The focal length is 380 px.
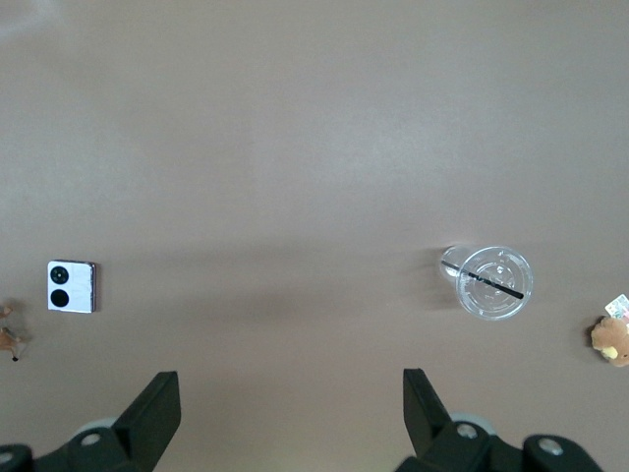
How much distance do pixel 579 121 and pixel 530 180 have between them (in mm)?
116

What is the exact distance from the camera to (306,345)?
0.652 m

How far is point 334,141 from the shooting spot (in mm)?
609

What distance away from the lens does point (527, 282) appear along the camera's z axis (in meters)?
0.497

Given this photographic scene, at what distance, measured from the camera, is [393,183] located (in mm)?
614

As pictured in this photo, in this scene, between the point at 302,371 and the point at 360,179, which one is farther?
the point at 302,371

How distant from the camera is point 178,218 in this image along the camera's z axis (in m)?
0.631

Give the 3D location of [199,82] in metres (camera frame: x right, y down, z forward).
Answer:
(-0.188, -0.248, 0.603)

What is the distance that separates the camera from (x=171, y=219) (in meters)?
0.632

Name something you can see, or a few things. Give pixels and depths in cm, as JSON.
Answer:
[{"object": "plastic cup", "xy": [494, 284], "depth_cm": 48.5}]

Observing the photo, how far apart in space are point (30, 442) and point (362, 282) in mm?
672

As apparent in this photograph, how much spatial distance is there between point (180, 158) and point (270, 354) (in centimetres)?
36.2

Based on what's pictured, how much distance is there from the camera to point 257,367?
25.96 inches

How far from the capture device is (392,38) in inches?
23.07

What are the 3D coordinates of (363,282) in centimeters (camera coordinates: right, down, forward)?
(7.7, 7.5, 63.6)

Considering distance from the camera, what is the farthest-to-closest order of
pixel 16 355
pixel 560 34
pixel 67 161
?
pixel 16 355 > pixel 67 161 > pixel 560 34

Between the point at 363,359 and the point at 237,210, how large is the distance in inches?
12.99
